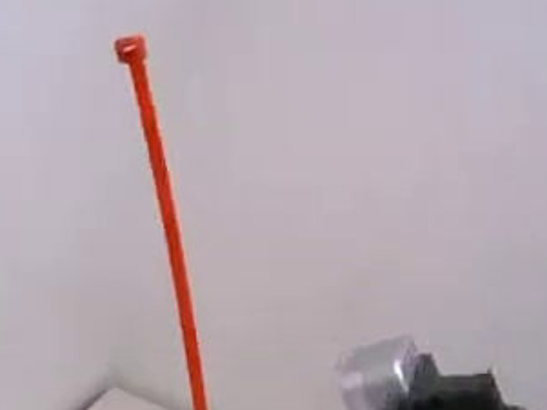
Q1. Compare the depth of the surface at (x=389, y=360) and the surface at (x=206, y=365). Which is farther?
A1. The surface at (x=206, y=365).

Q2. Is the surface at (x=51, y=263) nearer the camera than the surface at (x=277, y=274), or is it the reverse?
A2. The surface at (x=51, y=263).

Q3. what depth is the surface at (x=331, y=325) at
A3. 37.5 inches.

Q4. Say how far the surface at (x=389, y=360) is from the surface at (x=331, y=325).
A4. 27.8 inches.

